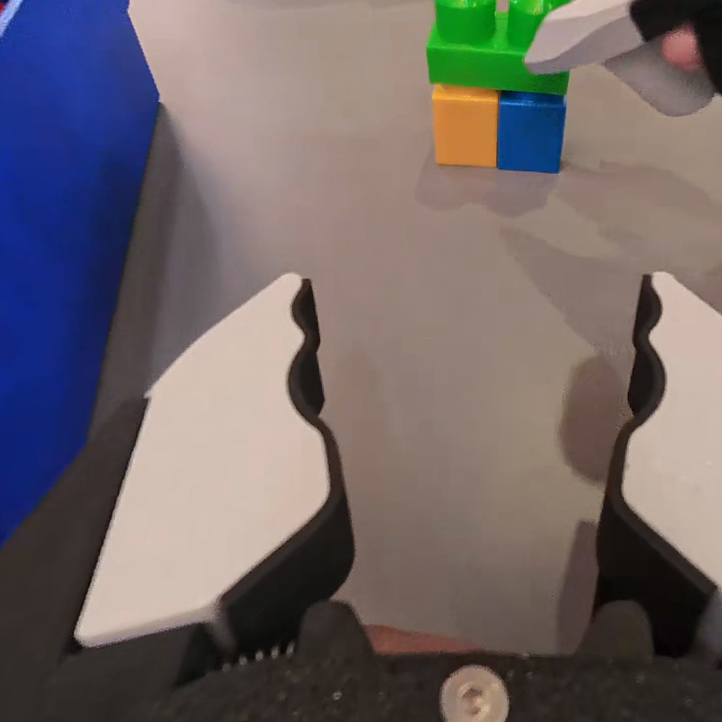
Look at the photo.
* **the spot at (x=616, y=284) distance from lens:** 21.9 cm
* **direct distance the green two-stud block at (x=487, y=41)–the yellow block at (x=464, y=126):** 4.0 cm
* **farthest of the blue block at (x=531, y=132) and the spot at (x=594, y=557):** the blue block at (x=531, y=132)
